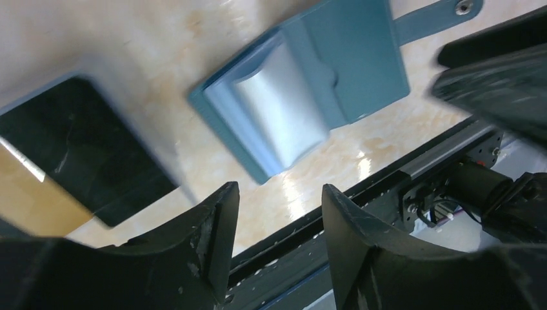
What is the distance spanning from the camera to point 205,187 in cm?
22.9

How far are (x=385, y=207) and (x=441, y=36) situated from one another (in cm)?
20.8

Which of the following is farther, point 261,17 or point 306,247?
point 306,247

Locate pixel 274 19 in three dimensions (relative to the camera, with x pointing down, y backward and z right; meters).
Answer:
(-0.095, -0.195, -0.003)

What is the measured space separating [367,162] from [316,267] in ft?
0.48

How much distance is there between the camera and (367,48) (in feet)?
0.68

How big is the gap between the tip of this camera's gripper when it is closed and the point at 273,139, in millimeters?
80

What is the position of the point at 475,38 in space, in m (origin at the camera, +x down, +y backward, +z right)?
(-0.058, -0.138, 0.099)

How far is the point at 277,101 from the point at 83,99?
0.12 m

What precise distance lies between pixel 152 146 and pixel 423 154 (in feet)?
1.06

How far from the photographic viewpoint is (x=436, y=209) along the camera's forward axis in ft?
1.35

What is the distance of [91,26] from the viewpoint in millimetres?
151

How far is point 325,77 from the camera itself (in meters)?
0.22

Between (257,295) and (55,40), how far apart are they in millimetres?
299

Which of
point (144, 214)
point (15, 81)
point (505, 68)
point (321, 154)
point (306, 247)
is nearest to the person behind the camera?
point (505, 68)

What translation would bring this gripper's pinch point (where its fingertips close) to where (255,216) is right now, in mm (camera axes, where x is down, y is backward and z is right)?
(39, -120, -22)

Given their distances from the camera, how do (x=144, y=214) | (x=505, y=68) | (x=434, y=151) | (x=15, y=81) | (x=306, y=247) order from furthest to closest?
(x=434, y=151) > (x=306, y=247) > (x=144, y=214) > (x=15, y=81) > (x=505, y=68)

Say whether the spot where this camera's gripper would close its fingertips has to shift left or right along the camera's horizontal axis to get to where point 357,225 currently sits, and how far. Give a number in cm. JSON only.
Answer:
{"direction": "right", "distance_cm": 2.5}

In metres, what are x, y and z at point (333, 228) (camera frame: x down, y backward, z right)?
(0.028, -0.106, 0.021)

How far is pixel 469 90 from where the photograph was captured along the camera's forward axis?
0.13 meters

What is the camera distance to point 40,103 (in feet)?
0.42

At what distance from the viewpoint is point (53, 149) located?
0.14m

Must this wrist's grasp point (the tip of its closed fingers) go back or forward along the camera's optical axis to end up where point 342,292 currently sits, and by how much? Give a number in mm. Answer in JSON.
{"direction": "back", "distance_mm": 58}

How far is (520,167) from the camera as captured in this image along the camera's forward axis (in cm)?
49.7

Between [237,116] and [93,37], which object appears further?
[237,116]

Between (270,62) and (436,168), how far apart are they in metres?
0.29

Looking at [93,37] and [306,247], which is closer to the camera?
[93,37]
